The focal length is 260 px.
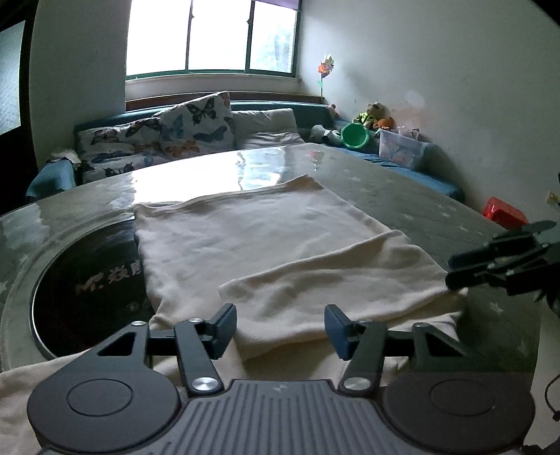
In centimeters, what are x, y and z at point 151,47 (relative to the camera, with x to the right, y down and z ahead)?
(-130.3, -199.0, 176.5)

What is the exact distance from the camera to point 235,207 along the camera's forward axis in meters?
0.346

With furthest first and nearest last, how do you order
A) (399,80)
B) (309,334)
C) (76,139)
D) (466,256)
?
(399,80) > (76,139) > (466,256) > (309,334)

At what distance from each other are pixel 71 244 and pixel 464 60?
2.458 m

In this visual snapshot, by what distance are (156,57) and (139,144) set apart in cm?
133.2

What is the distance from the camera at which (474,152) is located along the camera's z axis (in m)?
1.525

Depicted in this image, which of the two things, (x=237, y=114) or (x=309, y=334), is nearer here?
(x=309, y=334)

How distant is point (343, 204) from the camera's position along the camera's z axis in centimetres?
36.6

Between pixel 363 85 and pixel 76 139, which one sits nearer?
pixel 76 139

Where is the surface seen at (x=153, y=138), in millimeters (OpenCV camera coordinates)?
(-866, -730, 1478)

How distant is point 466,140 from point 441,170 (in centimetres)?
35.9

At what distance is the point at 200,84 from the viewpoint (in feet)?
7.122

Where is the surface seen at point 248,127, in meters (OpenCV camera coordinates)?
(-0.269, -0.931, 1.868)

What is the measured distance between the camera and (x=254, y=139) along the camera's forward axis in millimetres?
1852

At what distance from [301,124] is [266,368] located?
243.0cm

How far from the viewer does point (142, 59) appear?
178.8 cm

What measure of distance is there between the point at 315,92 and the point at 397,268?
119.52 inches

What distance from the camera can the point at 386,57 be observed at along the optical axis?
1.805 metres

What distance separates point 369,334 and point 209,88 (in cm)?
283.8

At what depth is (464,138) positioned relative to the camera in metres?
1.557

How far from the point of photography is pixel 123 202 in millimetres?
354

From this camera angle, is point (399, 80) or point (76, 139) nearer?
point (76, 139)

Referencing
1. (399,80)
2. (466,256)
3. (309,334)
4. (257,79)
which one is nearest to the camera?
(309,334)
